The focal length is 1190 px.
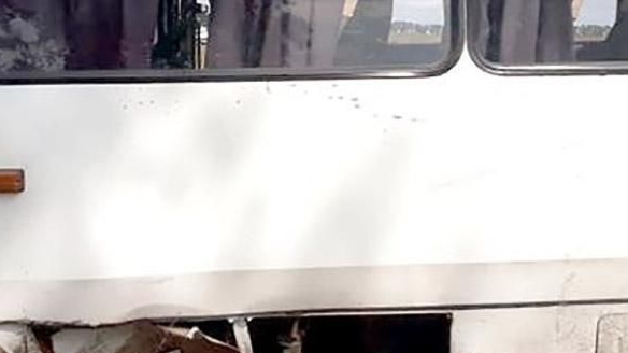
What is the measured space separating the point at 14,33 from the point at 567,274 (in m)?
2.16

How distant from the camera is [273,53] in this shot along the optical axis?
166 inches

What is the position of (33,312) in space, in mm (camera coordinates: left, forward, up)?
(962, 4064, -468)

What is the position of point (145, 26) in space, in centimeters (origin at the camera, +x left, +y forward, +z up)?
(59, 414, 53)

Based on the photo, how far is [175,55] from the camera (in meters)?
4.16

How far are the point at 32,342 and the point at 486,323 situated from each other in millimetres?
1625

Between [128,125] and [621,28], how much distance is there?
189 centimetres

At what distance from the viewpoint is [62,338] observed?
416 centimetres

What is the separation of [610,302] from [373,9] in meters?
1.38

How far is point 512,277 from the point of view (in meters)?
4.39

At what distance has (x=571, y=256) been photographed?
4.41 m

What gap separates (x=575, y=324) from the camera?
4480 millimetres

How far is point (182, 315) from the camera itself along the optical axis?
4176 mm

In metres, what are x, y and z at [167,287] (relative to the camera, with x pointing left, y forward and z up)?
(0.51, 4.13, -0.39)

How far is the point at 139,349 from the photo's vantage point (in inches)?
166

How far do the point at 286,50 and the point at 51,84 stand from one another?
845 millimetres

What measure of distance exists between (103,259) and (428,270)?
3.79 feet

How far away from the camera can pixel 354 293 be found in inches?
169
